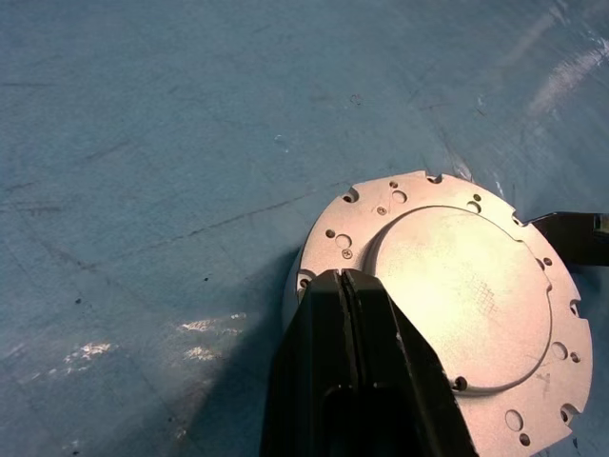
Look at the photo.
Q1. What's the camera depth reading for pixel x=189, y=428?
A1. Looking through the camera, pixel x=189, y=428 is about 11.6 cm away.

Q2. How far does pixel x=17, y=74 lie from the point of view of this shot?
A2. The estimated depth of pixel x=17, y=74 from the camera is 15.0 cm.

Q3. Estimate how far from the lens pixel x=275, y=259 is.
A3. The scene depth at pixel x=275, y=259 is 15.4 cm.

